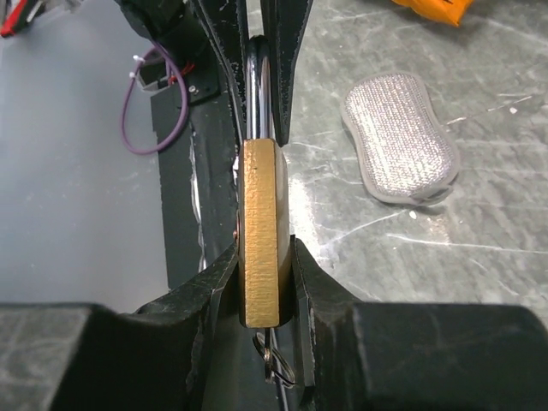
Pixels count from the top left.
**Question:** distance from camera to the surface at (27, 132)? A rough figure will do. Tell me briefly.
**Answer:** About 0.60 m.

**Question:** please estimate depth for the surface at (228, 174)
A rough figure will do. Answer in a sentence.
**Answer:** Its depth is about 0.42 m.

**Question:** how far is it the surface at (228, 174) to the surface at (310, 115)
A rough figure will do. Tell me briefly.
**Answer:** Roughly 0.12 m in a straight line.

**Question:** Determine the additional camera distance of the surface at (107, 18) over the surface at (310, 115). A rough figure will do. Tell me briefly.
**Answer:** 0.21 m.

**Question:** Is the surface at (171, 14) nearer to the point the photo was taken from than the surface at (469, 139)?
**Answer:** No.

